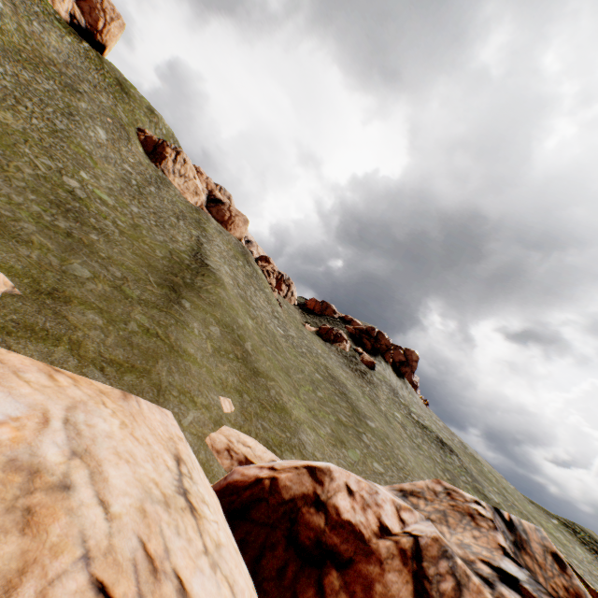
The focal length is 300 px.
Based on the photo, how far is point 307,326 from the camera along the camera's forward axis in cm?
5303

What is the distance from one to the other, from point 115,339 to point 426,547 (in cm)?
1356

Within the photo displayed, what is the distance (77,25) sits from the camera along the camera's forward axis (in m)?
56.2

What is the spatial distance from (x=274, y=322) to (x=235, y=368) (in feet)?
61.7

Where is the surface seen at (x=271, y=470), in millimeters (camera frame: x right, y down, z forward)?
(-731, 4547, 7930)

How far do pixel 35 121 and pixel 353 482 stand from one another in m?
36.8

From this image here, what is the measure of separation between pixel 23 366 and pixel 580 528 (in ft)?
263

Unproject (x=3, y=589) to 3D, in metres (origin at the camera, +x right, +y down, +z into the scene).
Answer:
(-1.70, 1.66, 1.71)

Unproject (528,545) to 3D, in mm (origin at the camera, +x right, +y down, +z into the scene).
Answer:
(8349, 8961, 10883)

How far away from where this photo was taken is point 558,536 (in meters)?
43.5

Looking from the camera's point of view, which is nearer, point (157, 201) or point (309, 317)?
point (157, 201)

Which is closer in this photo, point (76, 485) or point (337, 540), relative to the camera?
point (76, 485)

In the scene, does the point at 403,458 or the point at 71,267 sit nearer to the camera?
the point at 71,267

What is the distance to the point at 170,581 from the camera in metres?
2.67

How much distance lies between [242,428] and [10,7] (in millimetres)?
59190

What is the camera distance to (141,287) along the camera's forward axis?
1894 centimetres

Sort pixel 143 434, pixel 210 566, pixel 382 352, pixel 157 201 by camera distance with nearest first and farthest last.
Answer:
1. pixel 210 566
2. pixel 143 434
3. pixel 157 201
4. pixel 382 352

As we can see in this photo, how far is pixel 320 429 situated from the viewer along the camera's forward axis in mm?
21703

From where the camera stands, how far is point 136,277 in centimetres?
1964

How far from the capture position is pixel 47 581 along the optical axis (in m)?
1.89

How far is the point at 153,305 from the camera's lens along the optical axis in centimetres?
1806

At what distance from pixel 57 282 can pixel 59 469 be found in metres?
14.8

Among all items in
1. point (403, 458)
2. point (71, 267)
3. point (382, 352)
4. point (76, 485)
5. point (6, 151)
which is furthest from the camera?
point (382, 352)
